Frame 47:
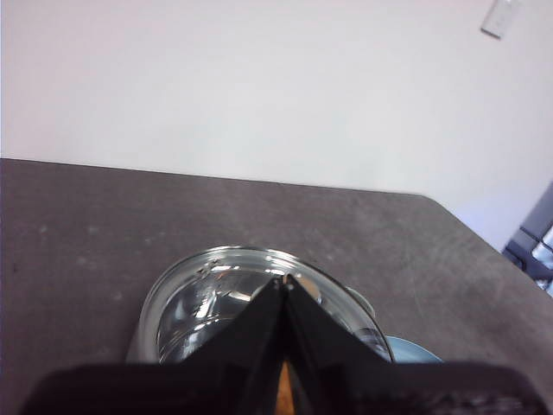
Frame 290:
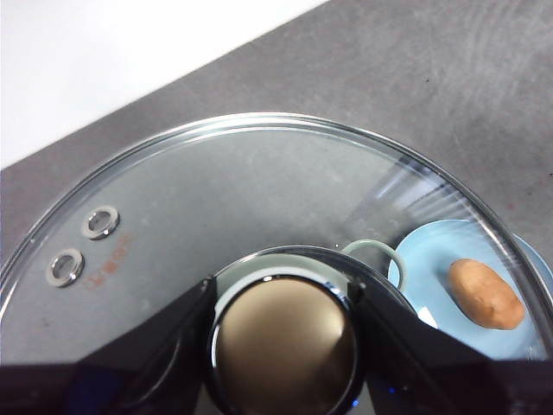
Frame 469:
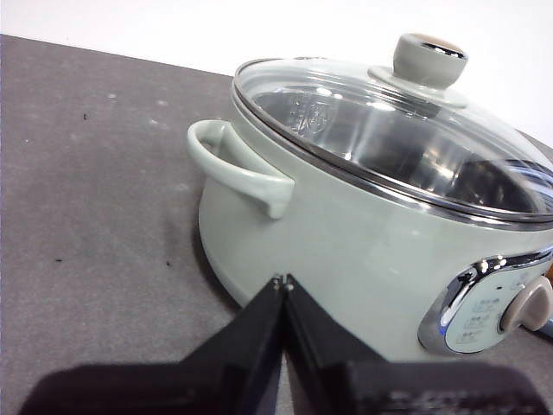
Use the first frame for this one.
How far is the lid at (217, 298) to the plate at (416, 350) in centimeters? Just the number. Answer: 34.8
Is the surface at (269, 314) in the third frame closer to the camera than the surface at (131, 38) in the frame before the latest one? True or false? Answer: True
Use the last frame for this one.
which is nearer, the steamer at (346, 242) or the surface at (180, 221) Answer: steamer at (346, 242)
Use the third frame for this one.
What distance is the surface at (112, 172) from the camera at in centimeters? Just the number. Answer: 37.9
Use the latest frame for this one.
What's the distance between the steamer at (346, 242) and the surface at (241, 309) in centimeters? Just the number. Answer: 11.7
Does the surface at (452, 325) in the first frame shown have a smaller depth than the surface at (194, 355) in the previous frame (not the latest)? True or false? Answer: False
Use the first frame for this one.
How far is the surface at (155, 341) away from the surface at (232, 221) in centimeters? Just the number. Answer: 43.0
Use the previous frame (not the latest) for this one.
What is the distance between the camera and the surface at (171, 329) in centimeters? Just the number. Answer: 9.3
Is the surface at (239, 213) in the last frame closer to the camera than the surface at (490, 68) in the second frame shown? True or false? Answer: True
